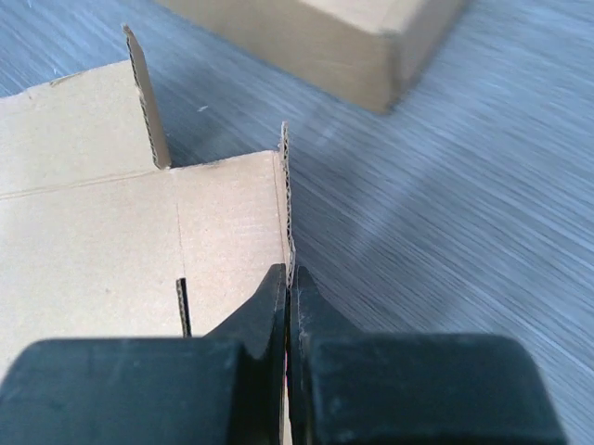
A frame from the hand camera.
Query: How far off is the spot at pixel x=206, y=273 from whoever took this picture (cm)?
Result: 19.2 centimeters
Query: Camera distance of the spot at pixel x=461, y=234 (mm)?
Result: 176 millimeters
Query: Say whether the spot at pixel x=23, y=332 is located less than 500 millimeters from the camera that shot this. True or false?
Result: True
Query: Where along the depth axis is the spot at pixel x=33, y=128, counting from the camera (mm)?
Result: 210 millimeters
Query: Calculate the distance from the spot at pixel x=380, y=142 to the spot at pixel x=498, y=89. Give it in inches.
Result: 2.4 inches
